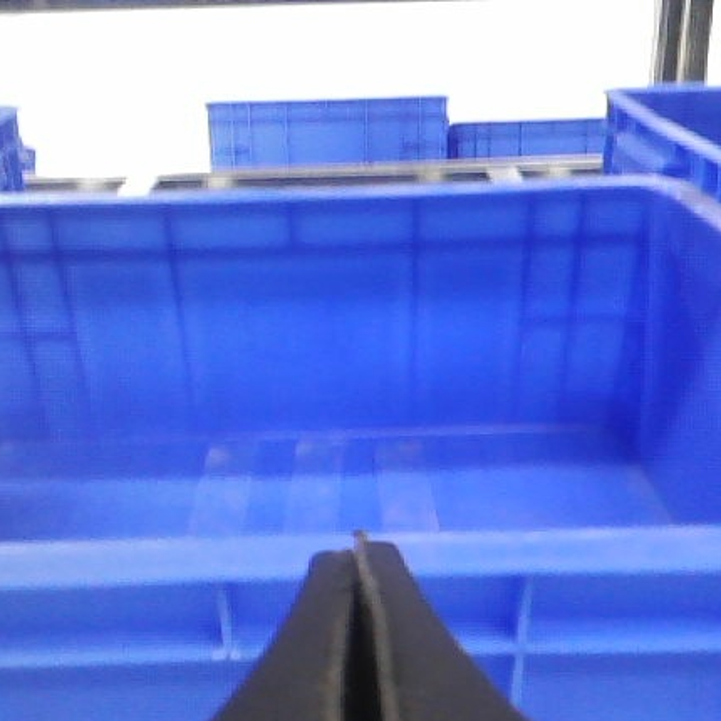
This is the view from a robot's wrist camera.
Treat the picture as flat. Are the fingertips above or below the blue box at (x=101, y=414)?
Below.
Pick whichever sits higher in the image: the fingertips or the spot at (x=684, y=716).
The fingertips.
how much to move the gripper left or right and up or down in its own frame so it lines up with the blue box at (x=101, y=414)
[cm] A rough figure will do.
Left: 15 cm and down: 13 cm.
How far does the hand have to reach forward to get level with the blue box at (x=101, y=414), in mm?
376 mm.
